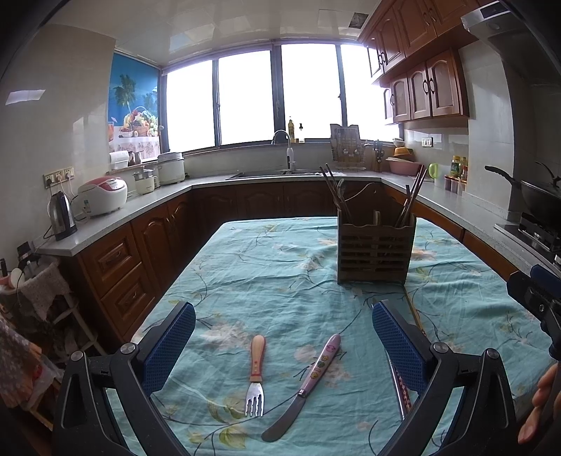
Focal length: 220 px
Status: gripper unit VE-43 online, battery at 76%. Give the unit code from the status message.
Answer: The unit code is VE-43.
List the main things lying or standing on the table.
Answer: Fork, knife, slatted basket, chopsticks, tablecloth
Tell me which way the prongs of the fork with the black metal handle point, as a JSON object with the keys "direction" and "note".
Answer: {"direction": "toward the bottom of the photo", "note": "the fork's handle is orange-brown, not black metal"}
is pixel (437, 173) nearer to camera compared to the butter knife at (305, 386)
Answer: no
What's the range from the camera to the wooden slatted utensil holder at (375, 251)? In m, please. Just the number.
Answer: 0.361
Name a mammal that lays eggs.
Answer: The echidna
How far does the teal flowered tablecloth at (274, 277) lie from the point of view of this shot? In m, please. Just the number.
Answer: 0.416
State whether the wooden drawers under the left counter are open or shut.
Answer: Shut
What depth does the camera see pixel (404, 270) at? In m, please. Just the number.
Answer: 0.356
